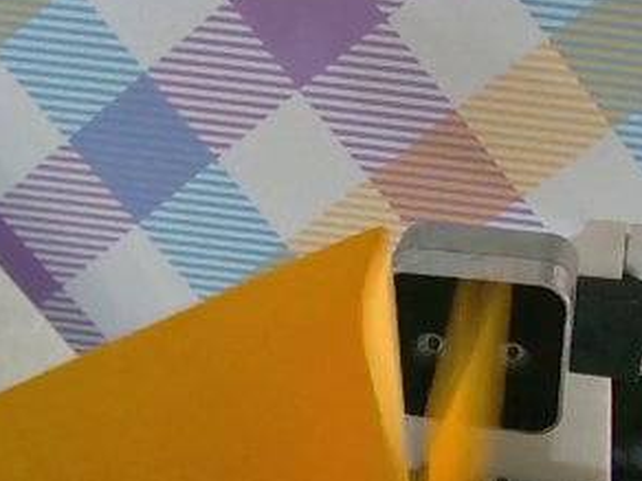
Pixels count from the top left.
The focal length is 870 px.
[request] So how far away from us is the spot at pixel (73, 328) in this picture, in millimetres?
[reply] approximately 763 mm
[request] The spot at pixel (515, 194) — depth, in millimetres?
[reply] approximately 686 mm
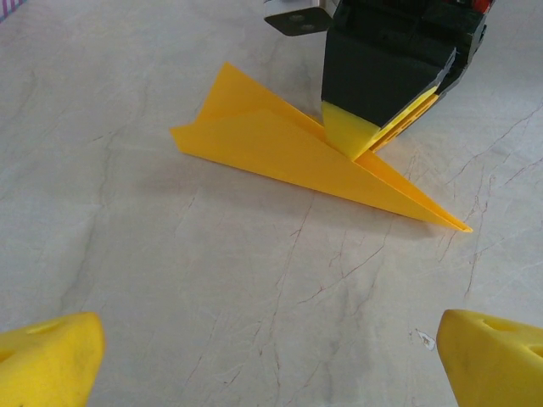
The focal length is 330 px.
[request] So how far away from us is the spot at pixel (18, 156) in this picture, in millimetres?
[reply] approximately 291 mm
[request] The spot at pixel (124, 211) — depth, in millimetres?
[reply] approximately 245 mm
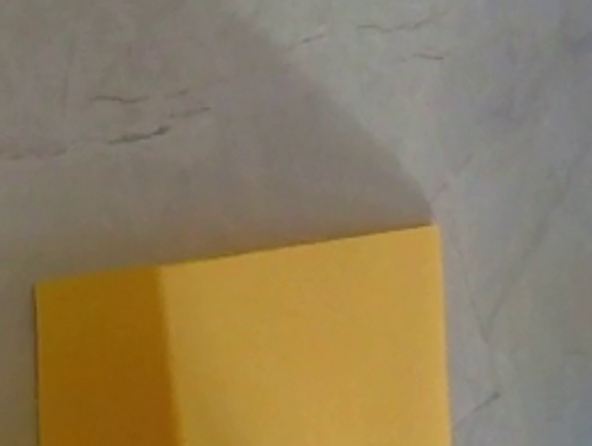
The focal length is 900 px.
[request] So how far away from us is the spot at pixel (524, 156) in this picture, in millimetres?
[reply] approximately 206 mm
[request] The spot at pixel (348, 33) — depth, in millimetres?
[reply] approximately 145 mm
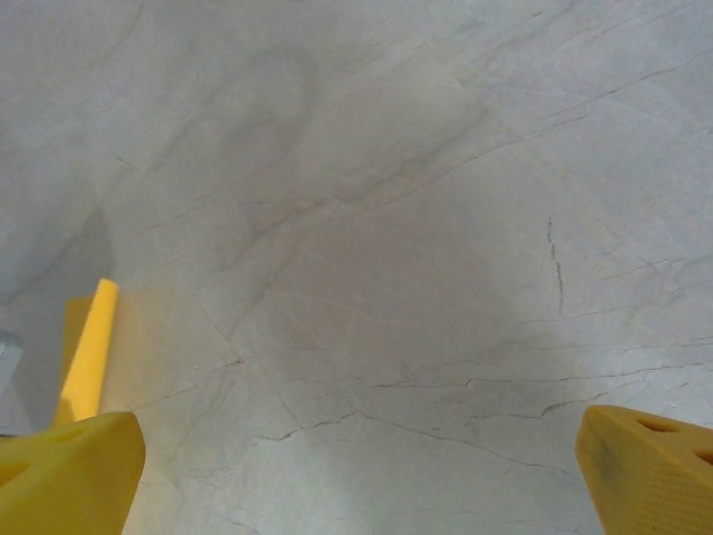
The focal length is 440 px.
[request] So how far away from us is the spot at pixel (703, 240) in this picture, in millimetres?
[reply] approximately 181 mm
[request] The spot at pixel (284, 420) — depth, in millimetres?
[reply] approximately 246 mm
